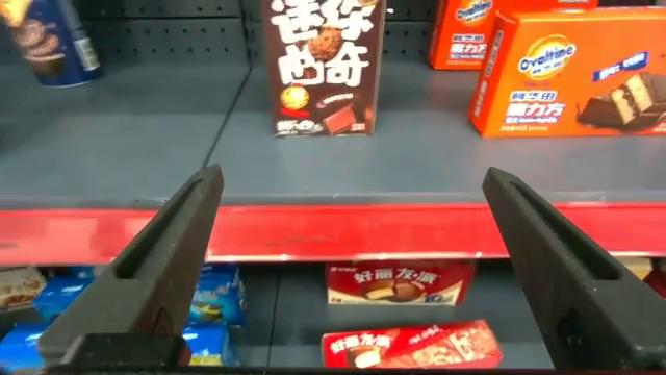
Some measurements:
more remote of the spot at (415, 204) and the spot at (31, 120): the spot at (31, 120)
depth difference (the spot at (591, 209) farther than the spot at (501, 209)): 5.3 in
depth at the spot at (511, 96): 11.5 in
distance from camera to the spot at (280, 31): 10.7 in
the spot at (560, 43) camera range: 10.5 in
